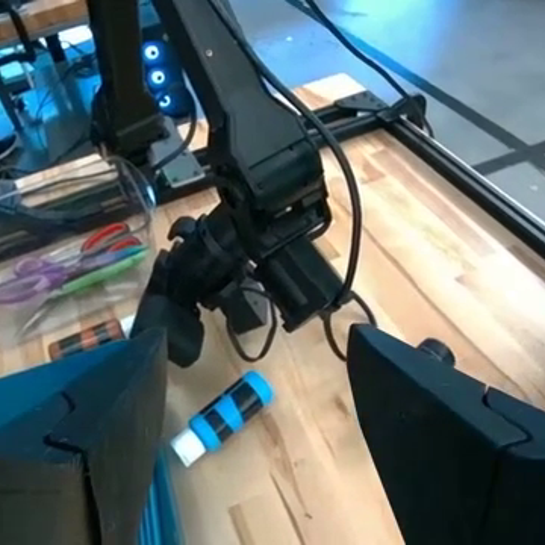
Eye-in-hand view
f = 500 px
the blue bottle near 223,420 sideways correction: 1 cm to the left
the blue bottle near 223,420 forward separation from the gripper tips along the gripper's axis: 26 cm
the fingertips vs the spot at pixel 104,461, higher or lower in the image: higher
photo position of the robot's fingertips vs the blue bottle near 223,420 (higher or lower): higher
